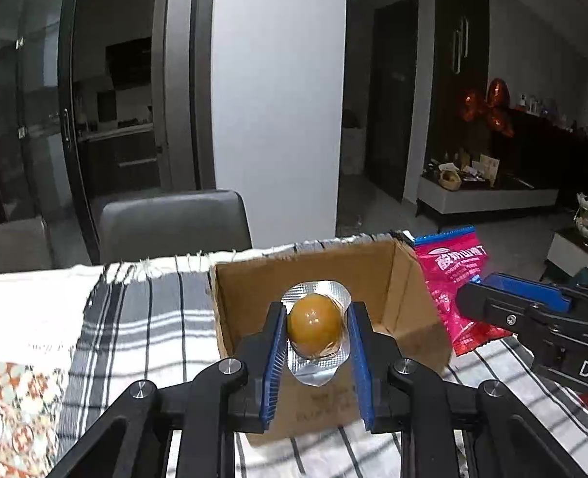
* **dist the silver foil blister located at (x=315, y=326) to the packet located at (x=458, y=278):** 9.8 cm.
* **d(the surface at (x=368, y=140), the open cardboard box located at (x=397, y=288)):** 334.5 cm.
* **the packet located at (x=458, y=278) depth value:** 15.6 cm.
